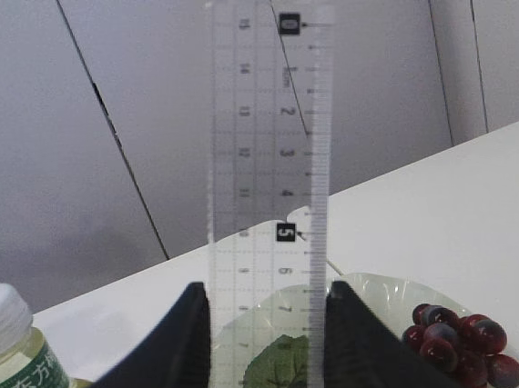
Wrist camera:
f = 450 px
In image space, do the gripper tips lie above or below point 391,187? Below
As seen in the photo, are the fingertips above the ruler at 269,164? No
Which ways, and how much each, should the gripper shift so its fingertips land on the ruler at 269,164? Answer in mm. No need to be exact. Right: 1 millimeter, up: 33 millimeters, forward: 11 millimeters
